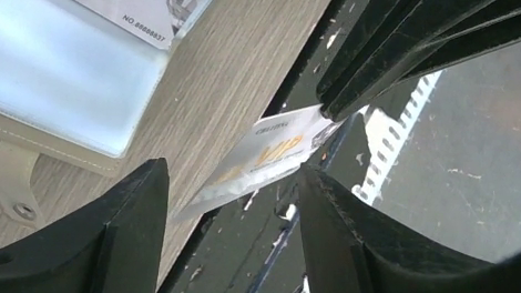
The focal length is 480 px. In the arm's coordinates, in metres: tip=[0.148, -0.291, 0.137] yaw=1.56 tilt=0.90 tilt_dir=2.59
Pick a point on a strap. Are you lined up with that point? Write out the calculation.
Strap: pixel (12, 161)
Spot straight below the gripper: (109, 118)
Offset right in the picture: about -0.046 m
Offset up in the picture: about -0.018 m
Picture right, in the arm's axes = (cos(yaw), sin(yaw)) = (cos(1.56), sin(1.56)) = (0.011, 1.000)
Picture up, in the arm's axes = (-sin(yaw), cos(yaw)) = (-1.000, 0.011)
Move = offset right * picture right + offset up * picture up = -0.046 * (0.011, 1.000) + (-0.018) * (-1.000, 0.011) = (0.017, -0.046) m
New position = tip + move = (0.148, -0.291) + (0.017, -0.046) = (0.165, -0.337) m
Length of the move = sqrt(0.017^2 + (-0.046)^2) = 0.049 m
Lined up (within 0.02 m)? 0.049 >= 0.02, so no
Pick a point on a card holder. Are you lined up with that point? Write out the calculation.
Card holder: pixel (41, 70)
Spot straight below the gripper: (109, 118)
Offset right in the picture: about -0.032 m
Offset up in the picture: about 0.026 m
Picture right, in the arm's axes = (cos(yaw), sin(yaw)) = (cos(1.56), sin(1.56)) = (0.011, 1.000)
Picture up, in the arm's axes = (-sin(yaw), cos(yaw)) = (-1.000, 0.011)
Move = offset right * picture right + offset up * picture up = -0.032 * (0.011, 1.000) + 0.026 * (-1.000, 0.011) = (-0.026, -0.032) m
New position = tip + move = (0.148, -0.291) + (-0.026, -0.032) = (0.122, -0.323) m
Length of the move = sqrt((-0.026)^2 + (-0.032)^2) = 0.041 m
Lined up (within 0.02 m)? 0.041 >= 0.02, so no
